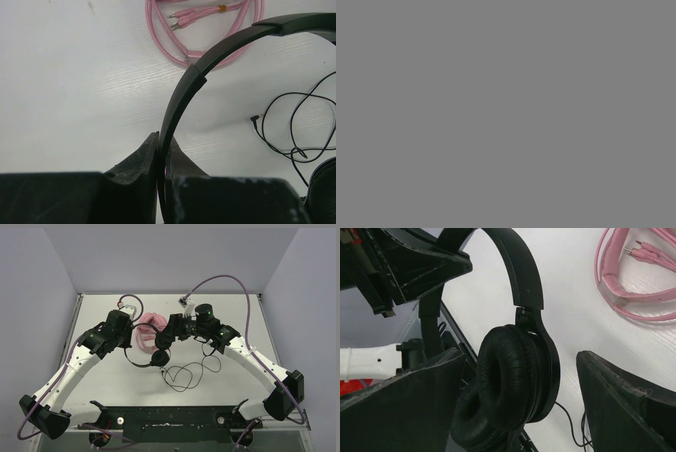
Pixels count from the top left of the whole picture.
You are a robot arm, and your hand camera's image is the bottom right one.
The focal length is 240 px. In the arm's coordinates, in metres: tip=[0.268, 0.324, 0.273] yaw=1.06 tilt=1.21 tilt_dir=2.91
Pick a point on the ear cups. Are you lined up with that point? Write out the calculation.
Ear cups: at (509, 382)
Spot straight below the gripper: (520, 352)
Offset right in the image ≈ -0.007 m
Offset up in the image ≈ -0.018 m
Image right, in the arm's axes = (cos(yaw), sin(yaw)) = (cos(1.06), sin(1.06)) = (0.489, 0.872)
Image up, in the arm's axes = (-sin(yaw), cos(yaw)) = (-0.872, 0.489)
Move = offset right × image right + offset up × image up = -0.007 × (0.489, 0.872) + (-0.018) × (-0.872, 0.489) = (0.012, -0.015) m
New position = tip + move = (0.268, 0.324) + (0.012, -0.015) = (0.280, 0.309) m
Length of the move = √(0.012² + (-0.015)²) = 0.019 m
Lined up (within 0.02 m)? 0.019 < 0.02, so yes
